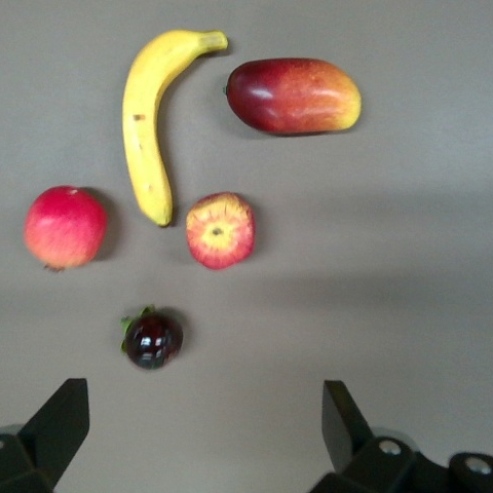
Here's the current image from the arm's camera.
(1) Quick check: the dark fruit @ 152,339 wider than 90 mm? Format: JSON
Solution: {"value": false}
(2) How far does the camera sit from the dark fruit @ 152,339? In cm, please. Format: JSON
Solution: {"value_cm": 40.0}
